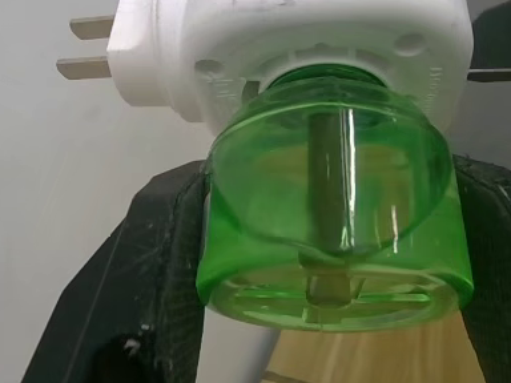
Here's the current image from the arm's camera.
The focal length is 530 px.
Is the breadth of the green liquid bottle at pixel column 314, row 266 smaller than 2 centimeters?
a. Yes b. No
b.
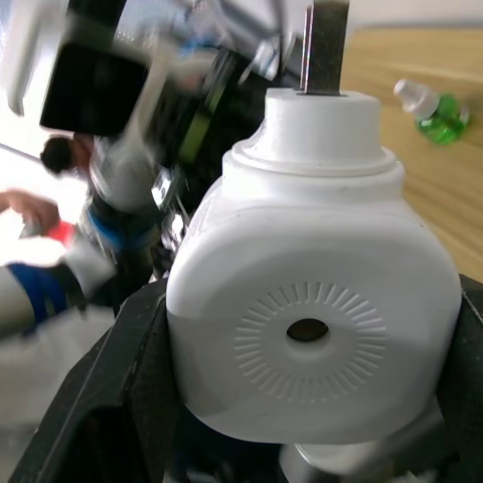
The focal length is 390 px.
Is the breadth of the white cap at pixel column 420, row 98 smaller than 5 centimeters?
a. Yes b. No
a.
